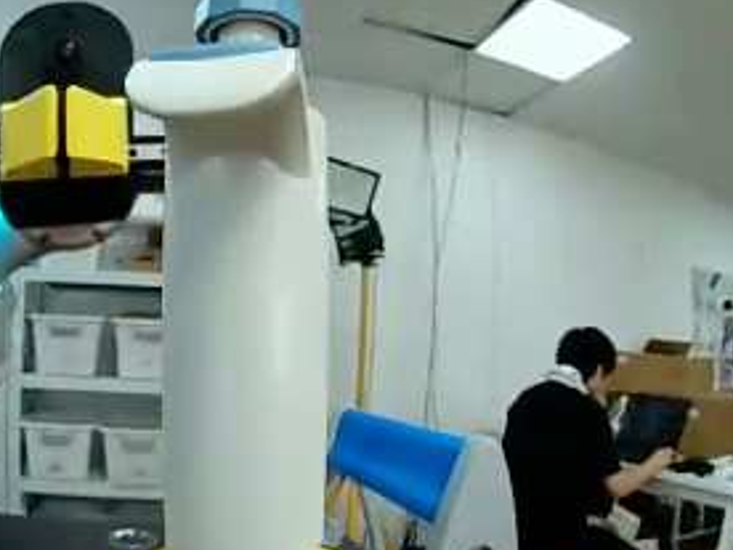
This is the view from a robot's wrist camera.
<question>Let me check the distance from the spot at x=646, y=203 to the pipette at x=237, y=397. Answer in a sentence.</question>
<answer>A straight line from the spot at x=646, y=203 to the pipette at x=237, y=397 would be 4.39 m long.</answer>
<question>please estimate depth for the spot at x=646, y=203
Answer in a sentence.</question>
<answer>The distance between the lens and the spot at x=646, y=203 is 3.85 m.</answer>
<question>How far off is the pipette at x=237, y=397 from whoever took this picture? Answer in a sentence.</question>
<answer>The pipette at x=237, y=397 sits 0.08 m from the camera.</answer>
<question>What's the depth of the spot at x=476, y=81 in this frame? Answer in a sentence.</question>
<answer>Along the camera's viewing axis, the spot at x=476, y=81 is 3.04 m out.</answer>
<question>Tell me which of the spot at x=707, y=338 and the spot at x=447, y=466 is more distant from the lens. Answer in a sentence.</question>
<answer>Of the spot at x=707, y=338 and the spot at x=447, y=466, the more distant from the viewpoint is the spot at x=707, y=338.</answer>
